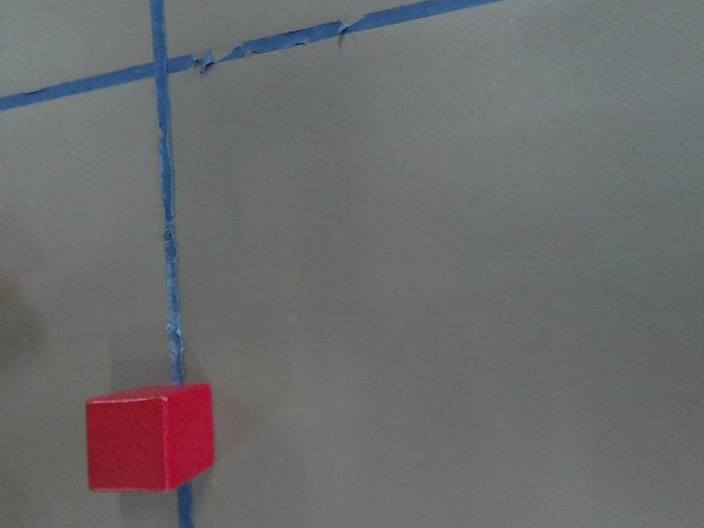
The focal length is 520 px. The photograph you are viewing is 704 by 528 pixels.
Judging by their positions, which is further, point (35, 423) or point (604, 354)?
point (35, 423)

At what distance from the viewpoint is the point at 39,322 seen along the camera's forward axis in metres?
0.354

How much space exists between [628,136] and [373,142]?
140 millimetres

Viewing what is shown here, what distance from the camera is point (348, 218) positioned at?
1.020 ft

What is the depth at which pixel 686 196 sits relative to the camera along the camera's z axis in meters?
0.271

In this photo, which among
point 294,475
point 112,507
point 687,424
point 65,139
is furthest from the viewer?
point 65,139

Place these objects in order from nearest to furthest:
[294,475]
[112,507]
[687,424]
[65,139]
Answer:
1. [687,424]
2. [294,475]
3. [112,507]
4. [65,139]

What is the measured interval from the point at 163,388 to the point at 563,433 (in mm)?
229

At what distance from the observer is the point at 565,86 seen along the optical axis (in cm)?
28.9

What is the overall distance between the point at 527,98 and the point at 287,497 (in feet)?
0.883

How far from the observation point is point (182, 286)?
0.332 m

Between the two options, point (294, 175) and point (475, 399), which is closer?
point (475, 399)

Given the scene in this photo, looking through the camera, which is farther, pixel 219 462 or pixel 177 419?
pixel 219 462

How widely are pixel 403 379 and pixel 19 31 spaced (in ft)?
1.214

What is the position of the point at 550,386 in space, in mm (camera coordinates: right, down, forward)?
(107, 66, 278)

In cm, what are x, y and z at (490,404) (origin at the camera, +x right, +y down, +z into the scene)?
(7.6, 7.7, 28.5)

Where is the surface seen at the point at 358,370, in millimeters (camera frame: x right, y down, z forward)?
(4, 62, 302)

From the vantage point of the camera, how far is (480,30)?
0.990 ft

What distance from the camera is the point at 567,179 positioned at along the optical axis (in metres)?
0.285

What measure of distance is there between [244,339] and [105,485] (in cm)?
10.7

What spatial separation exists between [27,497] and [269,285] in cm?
22.1

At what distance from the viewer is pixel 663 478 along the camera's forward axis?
10.35 inches

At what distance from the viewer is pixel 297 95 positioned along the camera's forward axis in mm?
324
